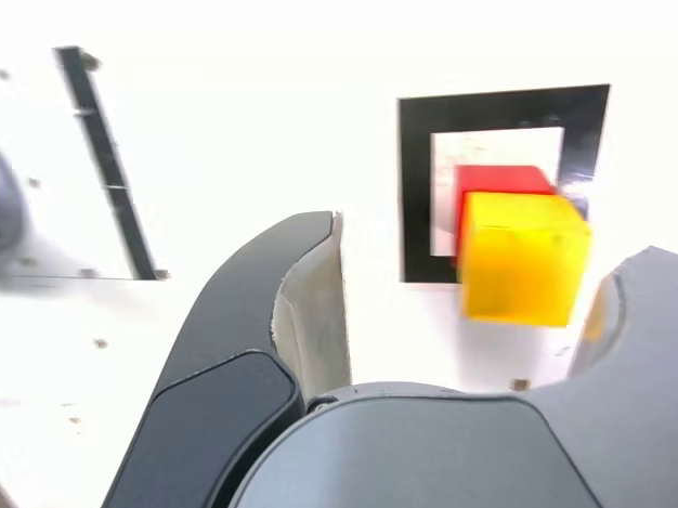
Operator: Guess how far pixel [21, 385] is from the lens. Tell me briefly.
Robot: The distance from the camera to pixel [21, 385] is 38.9 cm.
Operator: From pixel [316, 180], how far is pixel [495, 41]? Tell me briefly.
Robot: The segment joining pixel [316, 180] and pixel [495, 41] has a length of 11.2 cm.
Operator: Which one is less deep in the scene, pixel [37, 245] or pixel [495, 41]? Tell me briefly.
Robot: In the depth comparison of pixel [37, 245] and pixel [495, 41], the closer one is pixel [495, 41].
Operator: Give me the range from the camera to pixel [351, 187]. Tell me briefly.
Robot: Seen from the camera, pixel [351, 187] lies at a depth of 23.9 cm.
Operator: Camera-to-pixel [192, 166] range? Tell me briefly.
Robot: The distance from the camera to pixel [192, 166] is 25.3 cm.
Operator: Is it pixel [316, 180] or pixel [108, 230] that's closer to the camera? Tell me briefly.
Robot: Pixel [316, 180] and pixel [108, 230] differ in depth, and the closer of them is pixel [316, 180].
